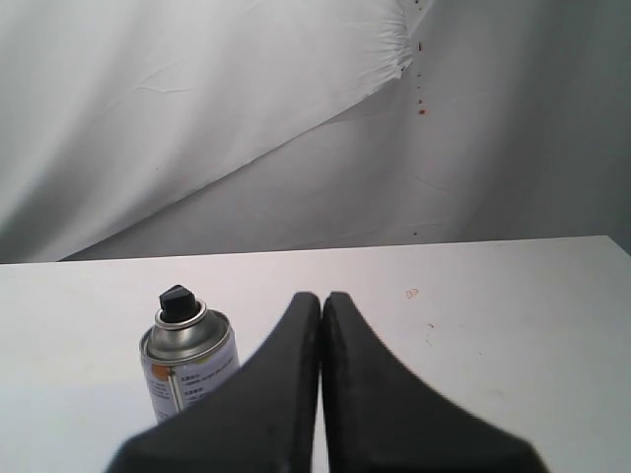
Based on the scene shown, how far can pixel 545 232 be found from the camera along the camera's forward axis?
1009 millimetres

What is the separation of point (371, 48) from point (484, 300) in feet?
1.67

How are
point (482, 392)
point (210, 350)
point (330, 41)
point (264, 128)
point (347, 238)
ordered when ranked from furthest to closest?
1. point (347, 238)
2. point (264, 128)
3. point (330, 41)
4. point (482, 392)
5. point (210, 350)

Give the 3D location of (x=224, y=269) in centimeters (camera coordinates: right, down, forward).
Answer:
(-12.8, 7.4, 68.4)

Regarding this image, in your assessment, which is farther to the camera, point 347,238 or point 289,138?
point 347,238

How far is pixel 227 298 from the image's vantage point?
61.3cm

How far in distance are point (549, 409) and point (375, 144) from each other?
24.79 inches

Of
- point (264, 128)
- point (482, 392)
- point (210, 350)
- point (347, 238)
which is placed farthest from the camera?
point (347, 238)

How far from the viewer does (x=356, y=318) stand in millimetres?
111

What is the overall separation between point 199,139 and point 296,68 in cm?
23.3

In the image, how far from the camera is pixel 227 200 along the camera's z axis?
3.300 feet

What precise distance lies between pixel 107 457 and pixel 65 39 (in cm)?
75.1

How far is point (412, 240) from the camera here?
1026 millimetres

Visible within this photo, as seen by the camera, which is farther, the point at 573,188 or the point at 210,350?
the point at 573,188

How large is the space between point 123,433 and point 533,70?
2.812 feet

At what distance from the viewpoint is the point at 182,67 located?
893 millimetres

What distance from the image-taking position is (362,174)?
0.98m

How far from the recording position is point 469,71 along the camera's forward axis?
35.16 inches

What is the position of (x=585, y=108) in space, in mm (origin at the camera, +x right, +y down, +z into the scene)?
(501, -200, 911)

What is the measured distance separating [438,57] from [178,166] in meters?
0.53

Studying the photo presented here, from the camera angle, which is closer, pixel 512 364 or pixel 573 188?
pixel 512 364

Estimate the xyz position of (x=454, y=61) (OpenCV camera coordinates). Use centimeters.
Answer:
(25.3, -28.2, 88.8)

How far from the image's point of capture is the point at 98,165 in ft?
3.19
